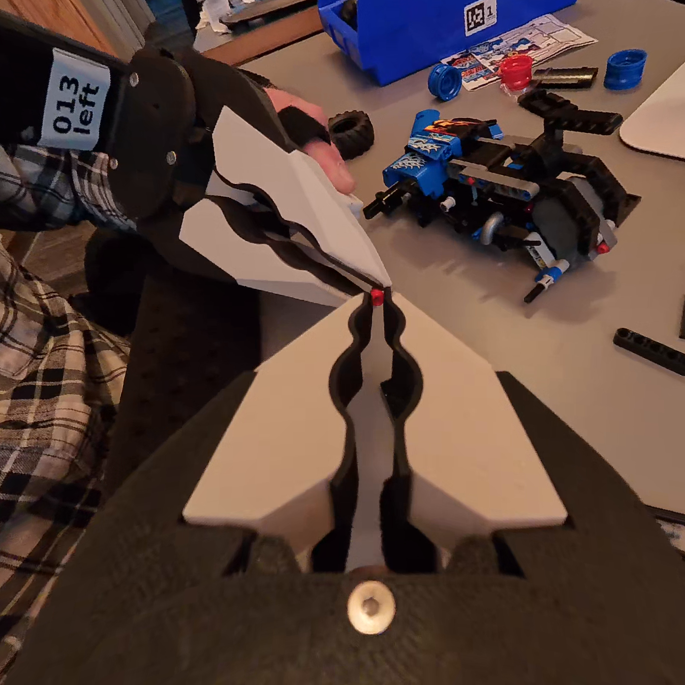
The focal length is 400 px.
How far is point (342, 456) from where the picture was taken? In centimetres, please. Approximately 7.4 centimetres.
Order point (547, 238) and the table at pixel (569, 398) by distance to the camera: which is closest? That would be the table at pixel (569, 398).
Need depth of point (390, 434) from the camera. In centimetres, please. 22.7 centimetres from the camera.
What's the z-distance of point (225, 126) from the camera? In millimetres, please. About 171 millimetres from the camera.
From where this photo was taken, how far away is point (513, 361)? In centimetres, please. Maybe 22.6 centimetres.
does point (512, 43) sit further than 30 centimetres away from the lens Yes.
